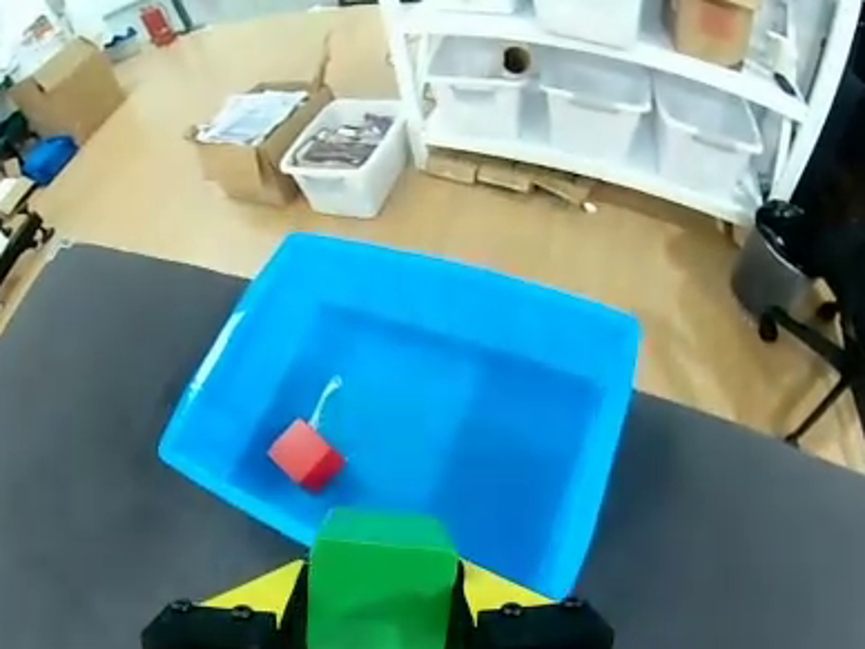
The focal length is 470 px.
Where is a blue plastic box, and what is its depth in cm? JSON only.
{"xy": [446, 389], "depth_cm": 30.0}
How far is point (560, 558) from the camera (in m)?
0.183
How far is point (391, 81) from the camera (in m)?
1.668
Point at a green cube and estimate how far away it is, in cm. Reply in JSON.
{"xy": [382, 574], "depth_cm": 10.2}
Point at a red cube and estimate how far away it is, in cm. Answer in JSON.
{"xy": [306, 456], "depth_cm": 26.6}
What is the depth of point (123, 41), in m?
2.613
